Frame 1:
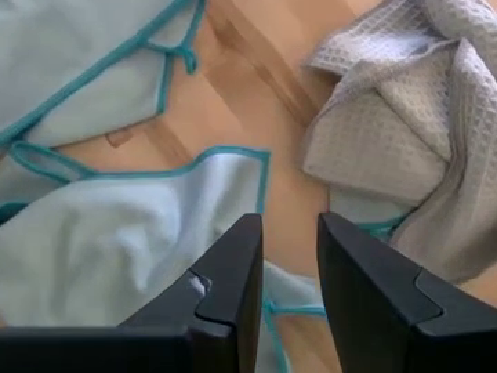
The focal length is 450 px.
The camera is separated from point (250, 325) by 3 in.
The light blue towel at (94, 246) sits 12 in from the camera.
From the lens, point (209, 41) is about 14 in away.
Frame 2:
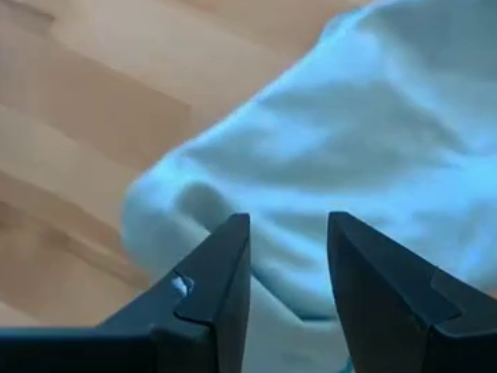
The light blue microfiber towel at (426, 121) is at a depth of 8 in.
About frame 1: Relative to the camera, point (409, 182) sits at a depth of 12 in.
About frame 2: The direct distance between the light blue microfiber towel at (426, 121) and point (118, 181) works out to 6 in.
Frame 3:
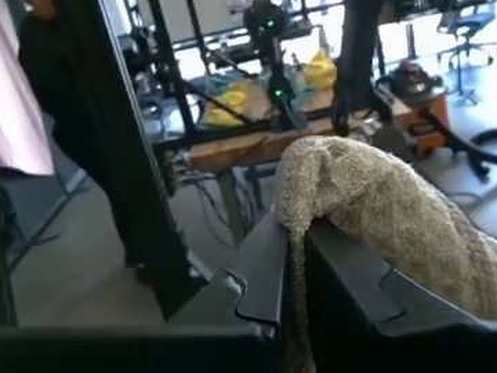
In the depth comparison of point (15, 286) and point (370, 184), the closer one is point (370, 184).
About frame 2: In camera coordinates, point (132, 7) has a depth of 10 in.
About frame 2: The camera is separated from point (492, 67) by 8 in.
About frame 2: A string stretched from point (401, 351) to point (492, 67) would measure 7 in.
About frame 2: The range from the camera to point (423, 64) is 8 in.
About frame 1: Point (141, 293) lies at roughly 12 in from the camera.
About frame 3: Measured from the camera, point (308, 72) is 76 in away.
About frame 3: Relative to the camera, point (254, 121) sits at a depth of 66 in.
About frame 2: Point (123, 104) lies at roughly 9 in from the camera.
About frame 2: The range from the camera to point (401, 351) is 3 in.
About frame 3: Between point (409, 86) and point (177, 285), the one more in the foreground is point (177, 285).
